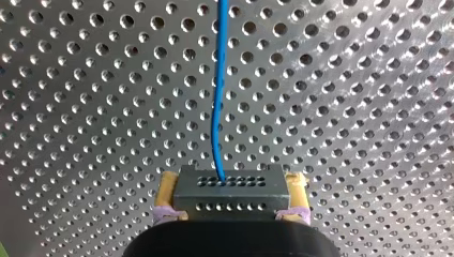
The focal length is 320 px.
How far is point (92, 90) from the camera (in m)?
0.240
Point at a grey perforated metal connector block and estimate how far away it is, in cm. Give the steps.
Pixel: (246, 197)
Edge pixels: (175, 192), (287, 192)
Size in pixels = 287 - 175 = 112 px
Physical size ≈ 3.8 cm
Distance = focal length * physical size / size in pixels = 320 * 3.8 / 112 = 10.9 cm
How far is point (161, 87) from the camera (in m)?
0.236
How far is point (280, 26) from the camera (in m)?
0.211
